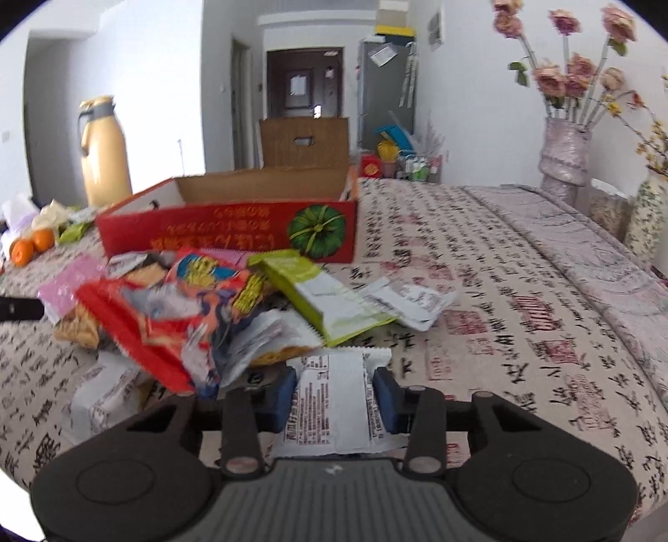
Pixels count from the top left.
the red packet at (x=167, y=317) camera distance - 6 in.
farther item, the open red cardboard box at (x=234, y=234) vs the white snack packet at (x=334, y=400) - The open red cardboard box.
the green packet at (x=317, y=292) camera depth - 9 in.
